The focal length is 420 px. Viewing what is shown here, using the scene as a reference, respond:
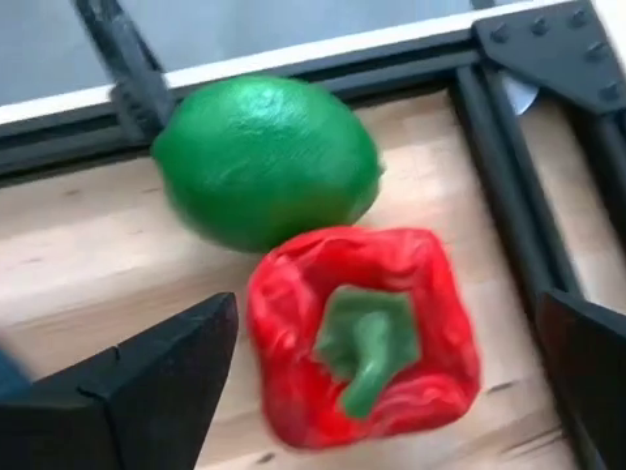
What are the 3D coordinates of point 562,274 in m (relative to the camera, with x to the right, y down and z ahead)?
(0.108, 0.017, 0.172)

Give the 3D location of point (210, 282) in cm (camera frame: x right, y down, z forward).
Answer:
(-4.7, 2.2, 19.9)

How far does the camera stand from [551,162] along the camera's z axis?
0.645 ft

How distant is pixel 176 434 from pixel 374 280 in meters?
0.066

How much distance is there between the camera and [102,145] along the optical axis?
20.5 cm

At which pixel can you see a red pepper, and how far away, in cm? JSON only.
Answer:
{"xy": [364, 333], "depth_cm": 12.0}

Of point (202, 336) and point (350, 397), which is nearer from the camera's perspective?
point (202, 336)

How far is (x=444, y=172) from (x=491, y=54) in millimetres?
61

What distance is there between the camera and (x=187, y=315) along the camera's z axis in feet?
0.300

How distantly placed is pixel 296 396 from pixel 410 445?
8.6cm

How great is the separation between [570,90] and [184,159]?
0.177 metres

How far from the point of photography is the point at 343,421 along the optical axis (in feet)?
0.380

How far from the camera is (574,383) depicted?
0.086 metres

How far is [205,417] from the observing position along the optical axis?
0.298 ft

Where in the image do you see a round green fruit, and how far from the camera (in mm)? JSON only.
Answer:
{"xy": [264, 159], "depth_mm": 147}

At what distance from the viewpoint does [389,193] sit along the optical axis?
0.204 m

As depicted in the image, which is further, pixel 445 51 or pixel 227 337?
pixel 445 51

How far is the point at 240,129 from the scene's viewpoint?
147mm

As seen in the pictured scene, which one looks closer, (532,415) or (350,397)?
(350,397)
